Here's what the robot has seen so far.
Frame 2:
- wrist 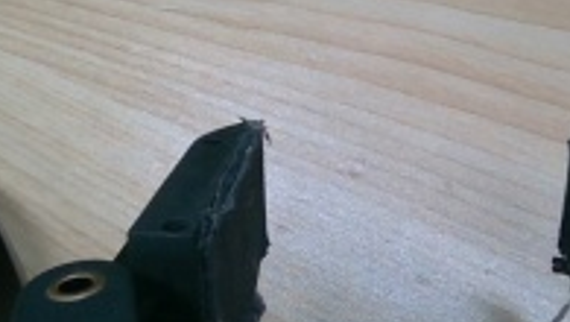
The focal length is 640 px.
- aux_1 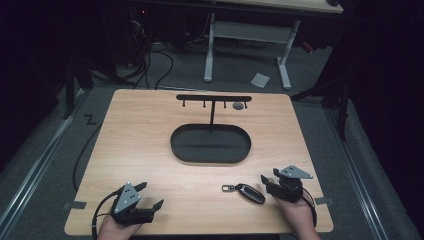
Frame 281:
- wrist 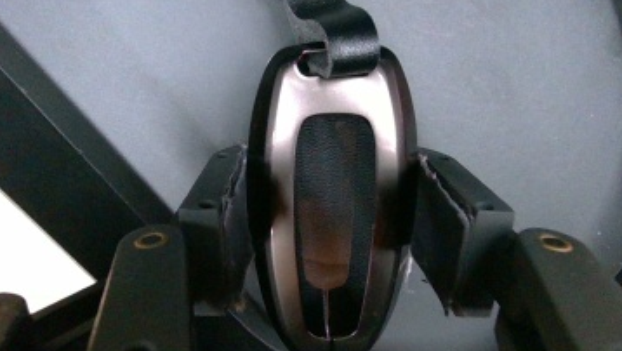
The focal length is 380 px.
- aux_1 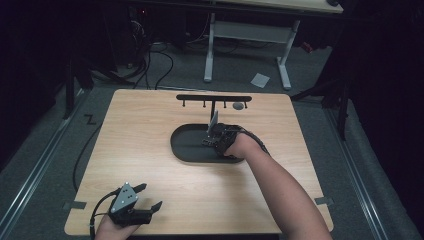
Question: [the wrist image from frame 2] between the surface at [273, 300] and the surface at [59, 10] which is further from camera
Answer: The surface at [59, 10].

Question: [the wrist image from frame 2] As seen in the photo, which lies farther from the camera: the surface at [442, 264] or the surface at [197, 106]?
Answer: The surface at [197, 106].

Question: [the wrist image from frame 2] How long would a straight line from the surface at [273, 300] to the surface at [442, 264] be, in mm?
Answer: 33 millimeters.

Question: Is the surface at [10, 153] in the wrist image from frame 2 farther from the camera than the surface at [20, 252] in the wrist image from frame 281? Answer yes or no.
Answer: Yes.

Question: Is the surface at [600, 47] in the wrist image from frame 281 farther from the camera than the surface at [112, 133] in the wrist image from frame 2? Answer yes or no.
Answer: No.

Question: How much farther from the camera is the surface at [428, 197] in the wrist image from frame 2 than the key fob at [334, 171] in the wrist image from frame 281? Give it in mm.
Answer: 53 millimeters.

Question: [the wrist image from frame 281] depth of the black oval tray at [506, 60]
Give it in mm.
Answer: 107 millimeters.

